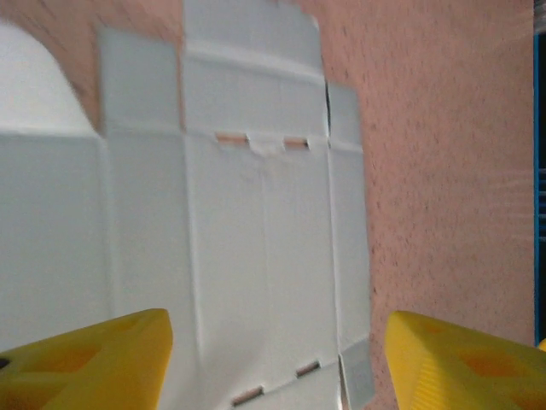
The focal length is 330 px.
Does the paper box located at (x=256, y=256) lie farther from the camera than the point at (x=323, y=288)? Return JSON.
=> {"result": false}
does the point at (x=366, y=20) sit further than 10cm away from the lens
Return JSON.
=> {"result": true}
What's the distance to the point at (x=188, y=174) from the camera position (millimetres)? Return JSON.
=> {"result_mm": 170}
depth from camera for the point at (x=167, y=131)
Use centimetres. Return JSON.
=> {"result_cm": 16.4}
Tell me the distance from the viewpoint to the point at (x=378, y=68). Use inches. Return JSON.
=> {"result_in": 10.6}
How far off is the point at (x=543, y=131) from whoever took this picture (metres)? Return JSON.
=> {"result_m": 0.539}
